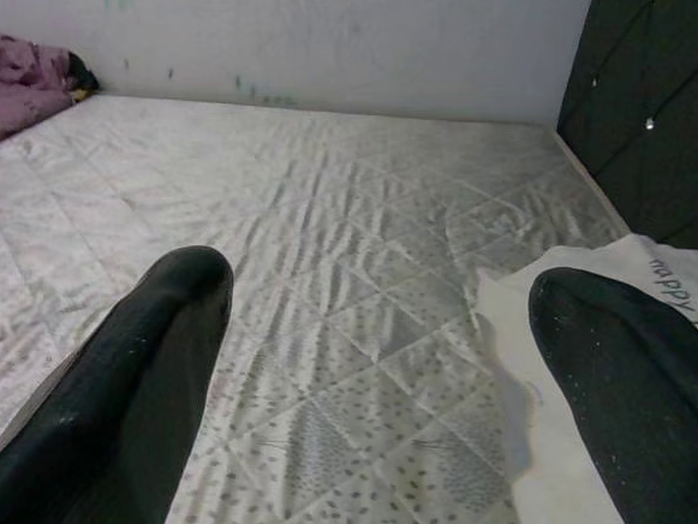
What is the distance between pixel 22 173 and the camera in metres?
0.93

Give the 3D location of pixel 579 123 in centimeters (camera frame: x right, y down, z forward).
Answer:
(51.6, -31.1, 107.2)

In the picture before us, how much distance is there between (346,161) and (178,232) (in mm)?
397

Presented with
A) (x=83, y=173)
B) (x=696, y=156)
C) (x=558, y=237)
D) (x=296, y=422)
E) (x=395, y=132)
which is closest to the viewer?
(x=296, y=422)

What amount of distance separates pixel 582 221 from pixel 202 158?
29.53 inches

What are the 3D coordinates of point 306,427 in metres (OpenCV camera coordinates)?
(-0.044, 0.170, 0.503)

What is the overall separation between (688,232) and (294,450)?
2.038ft

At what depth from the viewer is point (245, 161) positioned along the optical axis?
100.2 cm

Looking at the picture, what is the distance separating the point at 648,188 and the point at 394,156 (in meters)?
0.48

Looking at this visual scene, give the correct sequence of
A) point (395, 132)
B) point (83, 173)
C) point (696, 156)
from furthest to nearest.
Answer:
point (395, 132) > point (83, 173) > point (696, 156)

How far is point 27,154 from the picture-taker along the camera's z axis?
3.270 ft

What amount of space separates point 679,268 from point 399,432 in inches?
13.14

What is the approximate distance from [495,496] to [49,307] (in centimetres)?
58.0

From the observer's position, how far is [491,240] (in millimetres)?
801

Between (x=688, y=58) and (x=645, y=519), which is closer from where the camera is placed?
(x=645, y=519)

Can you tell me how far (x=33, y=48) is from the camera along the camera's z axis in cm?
121.9

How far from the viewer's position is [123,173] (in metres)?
0.94

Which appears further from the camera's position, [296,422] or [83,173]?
[83,173]

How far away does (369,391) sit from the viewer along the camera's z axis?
0.54 metres

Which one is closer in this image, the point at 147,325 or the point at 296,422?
the point at 147,325

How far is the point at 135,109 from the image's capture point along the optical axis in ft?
4.00

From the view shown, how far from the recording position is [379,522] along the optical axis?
428mm

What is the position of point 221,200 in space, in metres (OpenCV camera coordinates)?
(-0.230, -0.112, 0.870)
